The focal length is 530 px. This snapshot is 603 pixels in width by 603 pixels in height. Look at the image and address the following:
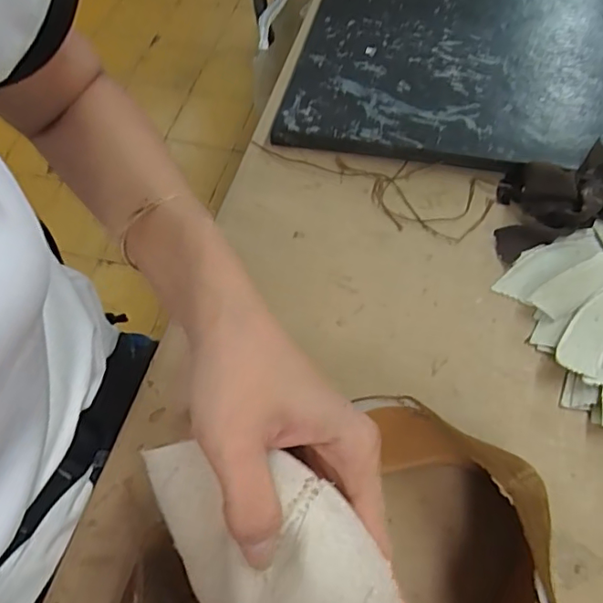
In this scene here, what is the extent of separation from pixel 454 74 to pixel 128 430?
37.7cm

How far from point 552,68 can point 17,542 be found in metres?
0.517

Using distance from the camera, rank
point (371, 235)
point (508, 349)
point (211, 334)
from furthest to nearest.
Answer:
point (371, 235)
point (508, 349)
point (211, 334)

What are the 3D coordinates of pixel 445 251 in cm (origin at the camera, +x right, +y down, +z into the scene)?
(10.9, -3.8, 39.2)

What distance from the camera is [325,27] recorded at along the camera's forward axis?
0.485 metres

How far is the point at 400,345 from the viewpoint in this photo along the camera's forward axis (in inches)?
14.05

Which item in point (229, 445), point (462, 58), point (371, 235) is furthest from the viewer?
point (462, 58)

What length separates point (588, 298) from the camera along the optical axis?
0.345 meters

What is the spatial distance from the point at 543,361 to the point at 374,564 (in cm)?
20.9

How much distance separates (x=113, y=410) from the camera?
15.07 inches

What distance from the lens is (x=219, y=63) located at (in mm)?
1743

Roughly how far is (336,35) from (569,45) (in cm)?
20.8

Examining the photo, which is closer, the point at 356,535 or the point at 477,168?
the point at 356,535

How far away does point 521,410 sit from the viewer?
330 mm

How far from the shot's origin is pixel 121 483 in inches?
13.19

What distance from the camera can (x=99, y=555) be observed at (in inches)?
12.45

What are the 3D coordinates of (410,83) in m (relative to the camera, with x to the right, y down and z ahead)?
(0.093, -0.185, 0.440)

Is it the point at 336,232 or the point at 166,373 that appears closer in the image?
the point at 166,373

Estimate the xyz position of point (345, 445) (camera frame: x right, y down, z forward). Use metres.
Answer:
(0.017, 0.055, 0.205)

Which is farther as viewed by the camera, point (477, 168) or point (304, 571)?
point (477, 168)

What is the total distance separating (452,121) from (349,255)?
14.1 cm

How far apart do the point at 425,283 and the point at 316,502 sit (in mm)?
217

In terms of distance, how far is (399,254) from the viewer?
0.397m
